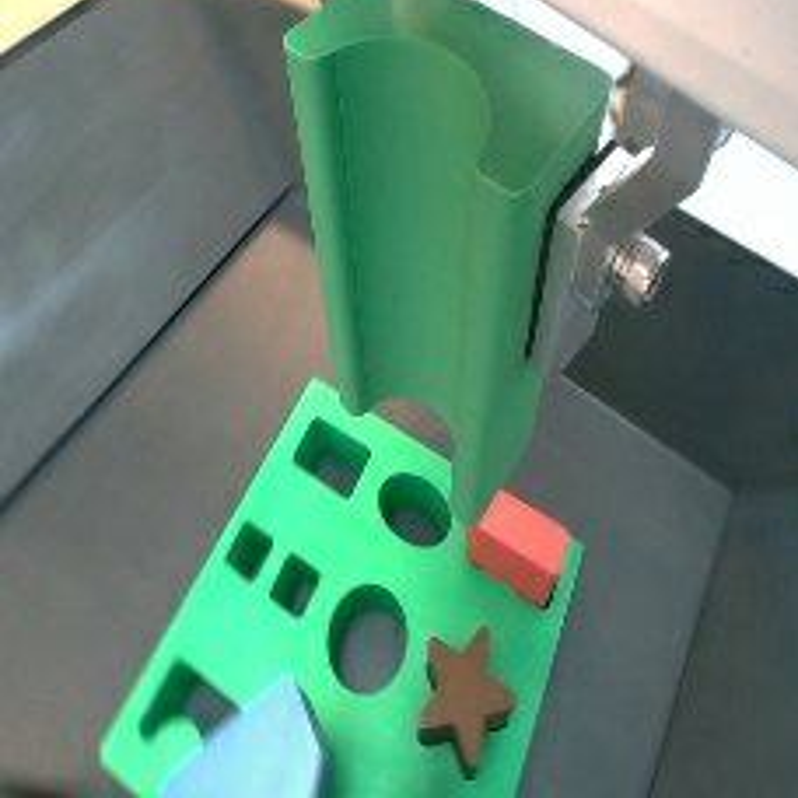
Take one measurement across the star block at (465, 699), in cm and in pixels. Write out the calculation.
Physical size ≈ 4.3 cm
Edge pixels: (433, 696), (513, 705)
Apparent size = sqrt((513 - 433)^2 + (705 - 696)^2) = 81 px
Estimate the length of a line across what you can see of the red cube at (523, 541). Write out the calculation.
Physical size ≈ 5.0 cm
Edge pixels: (500, 579), (541, 514)
Apparent size = sqrt((541 - 500)^2 + (579 - 514)^2) = 77 px
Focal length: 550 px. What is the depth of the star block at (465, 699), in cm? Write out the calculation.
Distance from the camera = focal length * physical size / apparent size = 550 * 4.3 / 81 = 29.2 cm
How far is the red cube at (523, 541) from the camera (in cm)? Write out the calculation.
Distance from the camera = focal length * physical size / apparent size = 550 * 5.0 / 77 = 35.7 cm
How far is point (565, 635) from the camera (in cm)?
40.4
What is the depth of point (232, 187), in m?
0.565
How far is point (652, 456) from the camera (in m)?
0.467
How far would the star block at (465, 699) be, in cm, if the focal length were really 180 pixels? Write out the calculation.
Distance from the camera = focal length * physical size / apparent size = 180 * 4.3 / 81 = 9.6 cm
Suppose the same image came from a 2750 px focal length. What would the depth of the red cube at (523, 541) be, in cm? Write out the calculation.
Distance from the camera = focal length * physical size / apparent size = 2750 * 5.0 / 77 = 178.6 cm
